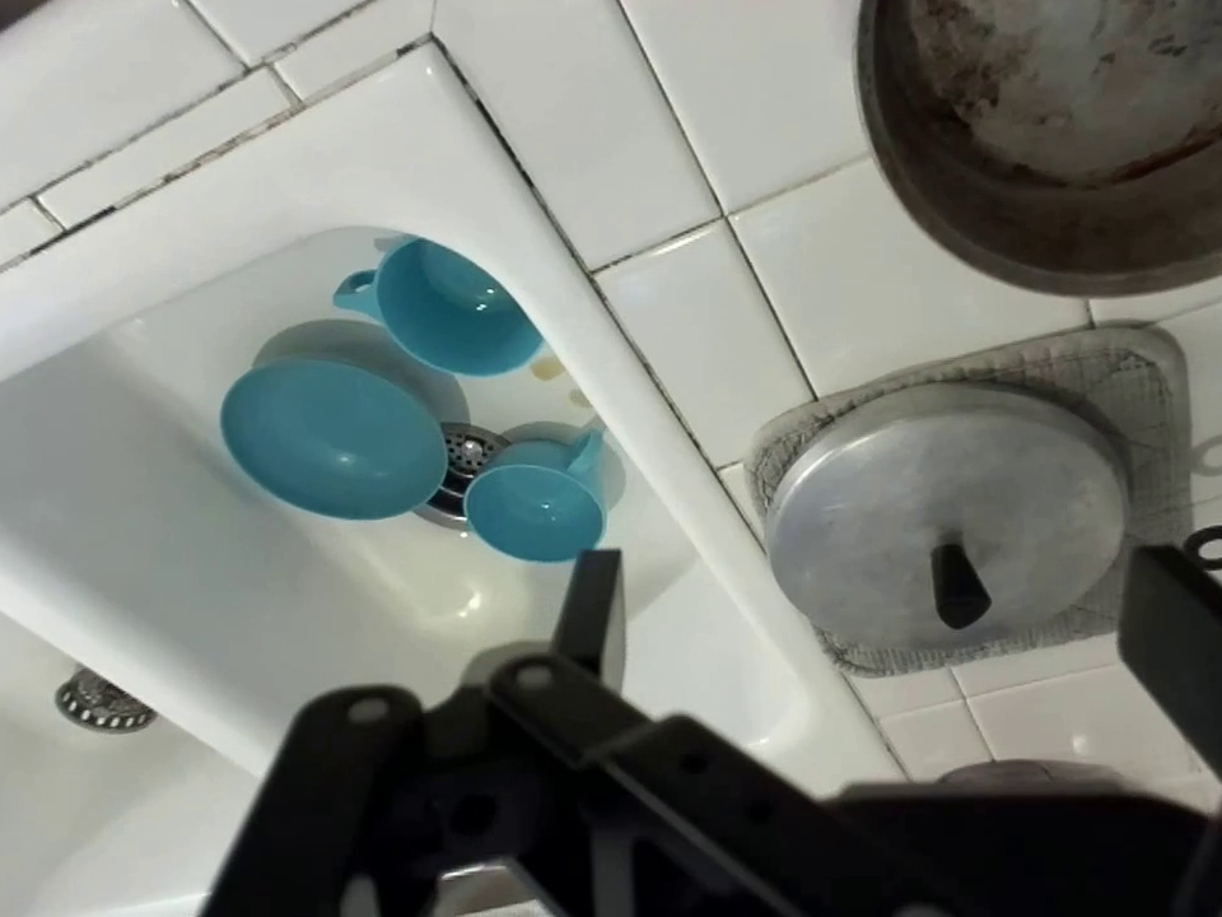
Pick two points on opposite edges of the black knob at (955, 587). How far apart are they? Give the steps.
True size ~ 3.4 cm
Edge pixels: (936, 549), (973, 623)
Size in pixels = sqrt((973 - 936)**2 + (623 - 549)**2) = 83 px
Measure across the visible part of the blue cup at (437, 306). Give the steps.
True size ~ 9.5 cm
Edge pixels: (378, 267), (525, 364)
Size in pixels = sqrt((525 - 378)**2 + (364 - 267)**2) = 176 px
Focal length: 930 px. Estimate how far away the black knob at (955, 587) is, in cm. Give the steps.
Distance = focal length * true size / size in pixels = 930 * 3.4 / 83 = 38.1 cm
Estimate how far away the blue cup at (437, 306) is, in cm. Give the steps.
Distance = focal length * true size / size in pixels = 930 * 9.5 / 176 = 50.2 cm
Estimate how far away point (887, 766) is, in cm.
58.7
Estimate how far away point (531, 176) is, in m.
0.325
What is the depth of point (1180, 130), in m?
0.307
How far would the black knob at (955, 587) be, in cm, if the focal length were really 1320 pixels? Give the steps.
Distance = focal length * true size / size in pixels = 1320 * 3.4 / 83 = 54.1 cm
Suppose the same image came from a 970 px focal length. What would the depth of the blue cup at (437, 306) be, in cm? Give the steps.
Distance = focal length * true size / size in pixels = 970 * 9.5 / 176 = 52.4 cm
